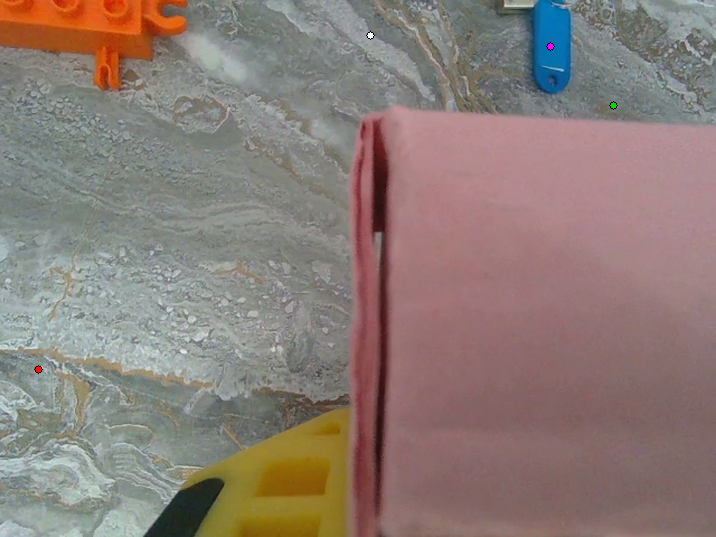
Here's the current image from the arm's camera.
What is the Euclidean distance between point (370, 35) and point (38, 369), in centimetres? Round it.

roughly 20 cm

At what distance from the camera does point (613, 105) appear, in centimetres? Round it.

roughly 23 cm

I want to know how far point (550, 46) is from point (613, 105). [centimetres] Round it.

roughly 5 cm

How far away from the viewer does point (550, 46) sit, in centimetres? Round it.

roughly 22 cm

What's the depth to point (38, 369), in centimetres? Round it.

roughly 17 cm

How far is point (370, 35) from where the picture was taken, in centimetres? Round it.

roughly 20 cm

